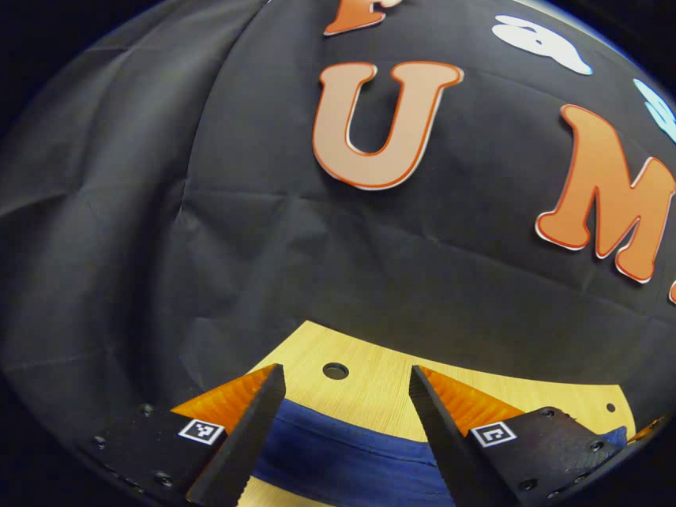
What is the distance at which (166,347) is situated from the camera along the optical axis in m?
0.54

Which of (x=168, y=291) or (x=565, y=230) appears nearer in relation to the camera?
(x=565, y=230)

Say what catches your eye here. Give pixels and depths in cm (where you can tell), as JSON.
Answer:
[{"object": "blue jeans", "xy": [350, 463]}, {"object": "table", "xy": [373, 385], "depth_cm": 44.6}]

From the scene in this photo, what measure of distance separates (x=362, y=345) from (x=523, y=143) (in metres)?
0.60

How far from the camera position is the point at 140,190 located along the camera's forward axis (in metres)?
0.38

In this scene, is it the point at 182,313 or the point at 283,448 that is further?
the point at 182,313

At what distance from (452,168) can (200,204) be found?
541mm

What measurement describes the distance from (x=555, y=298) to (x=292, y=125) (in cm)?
65.4

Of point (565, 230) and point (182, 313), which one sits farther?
point (182, 313)

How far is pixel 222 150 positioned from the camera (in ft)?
1.54

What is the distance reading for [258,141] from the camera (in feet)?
1.49

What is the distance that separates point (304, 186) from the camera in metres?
0.48

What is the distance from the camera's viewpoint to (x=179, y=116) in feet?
1.24

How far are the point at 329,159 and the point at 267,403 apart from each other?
0.43 meters

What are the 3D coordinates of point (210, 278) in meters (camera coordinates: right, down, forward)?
(-0.322, 0.067, 0.578)

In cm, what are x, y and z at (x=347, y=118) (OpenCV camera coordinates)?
(1.4, -27.8, 39.6)

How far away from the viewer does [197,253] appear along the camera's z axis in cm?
55.5

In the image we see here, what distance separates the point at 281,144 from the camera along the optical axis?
0.45m
